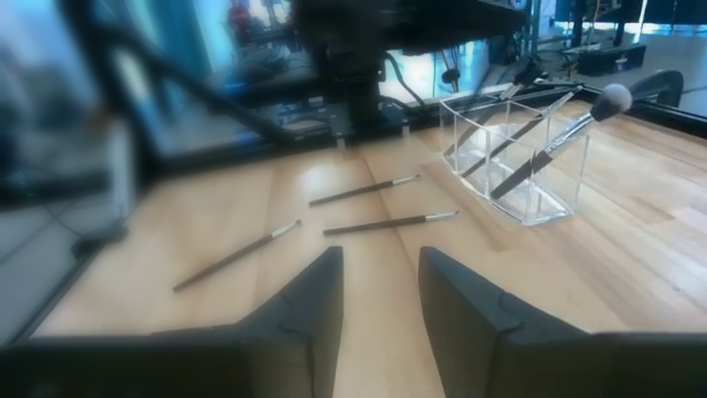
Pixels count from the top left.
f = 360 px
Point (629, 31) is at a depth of 152.2 inches.
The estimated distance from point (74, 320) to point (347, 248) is 9.8 inches.
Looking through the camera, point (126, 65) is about 19.8 inches away.
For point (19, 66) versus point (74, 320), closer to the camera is point (74, 320).
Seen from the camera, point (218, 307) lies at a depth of 11.6 inches.
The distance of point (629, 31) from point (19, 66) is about 253.6 inches.
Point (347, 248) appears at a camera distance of 13.4 inches.
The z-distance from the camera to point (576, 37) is 149.8 inches.
